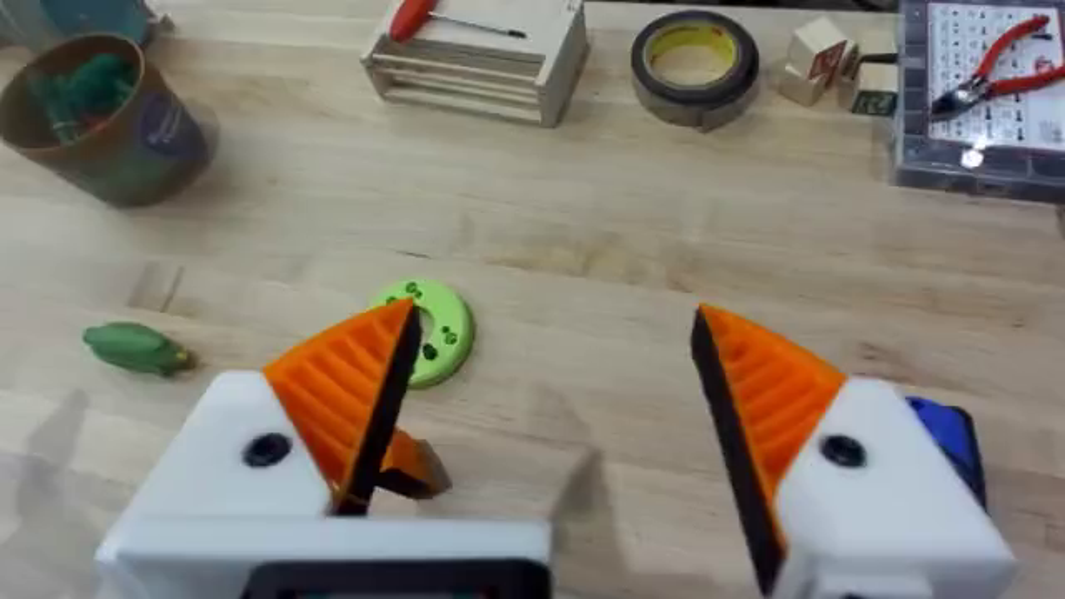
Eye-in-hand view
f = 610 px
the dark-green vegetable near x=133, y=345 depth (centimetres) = 48.2
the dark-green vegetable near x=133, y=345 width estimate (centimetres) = 3.7
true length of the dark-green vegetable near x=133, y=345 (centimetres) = 8.8
